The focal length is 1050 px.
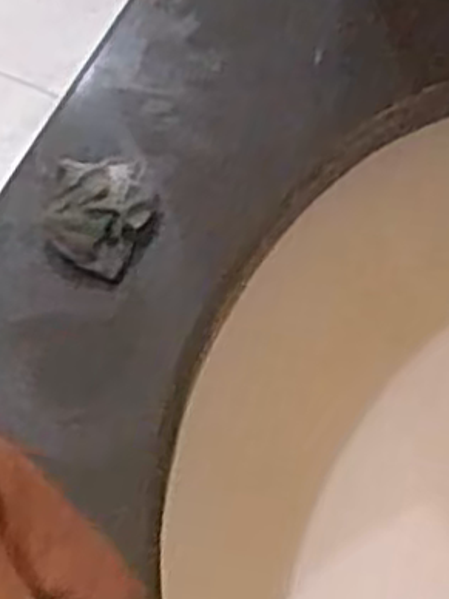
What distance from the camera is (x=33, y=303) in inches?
18.84

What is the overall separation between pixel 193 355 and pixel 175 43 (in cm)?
18.5

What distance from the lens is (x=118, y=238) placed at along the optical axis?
1.593 feet

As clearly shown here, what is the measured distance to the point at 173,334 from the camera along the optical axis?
0.479 metres

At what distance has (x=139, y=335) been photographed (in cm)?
47.9

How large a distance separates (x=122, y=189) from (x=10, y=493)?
293mm

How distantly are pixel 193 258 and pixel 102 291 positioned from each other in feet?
0.149

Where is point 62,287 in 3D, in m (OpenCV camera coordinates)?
(-0.075, -0.005, 0.480)

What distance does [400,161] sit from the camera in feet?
1.940

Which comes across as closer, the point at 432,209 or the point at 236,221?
the point at 236,221

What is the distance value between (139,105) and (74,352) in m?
0.141

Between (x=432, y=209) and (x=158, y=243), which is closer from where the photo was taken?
(x=158, y=243)

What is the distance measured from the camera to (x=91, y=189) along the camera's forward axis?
0.495 m

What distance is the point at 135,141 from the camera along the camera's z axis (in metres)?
0.528

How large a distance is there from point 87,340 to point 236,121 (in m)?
0.145

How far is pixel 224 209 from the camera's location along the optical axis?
0.512m

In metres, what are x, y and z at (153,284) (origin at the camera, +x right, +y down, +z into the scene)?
(-0.033, -0.007, 0.483)

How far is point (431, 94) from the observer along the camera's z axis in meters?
0.576

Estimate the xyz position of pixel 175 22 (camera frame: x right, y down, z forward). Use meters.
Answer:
(-0.027, -0.151, 0.575)

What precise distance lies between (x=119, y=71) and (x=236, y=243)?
12.4 centimetres
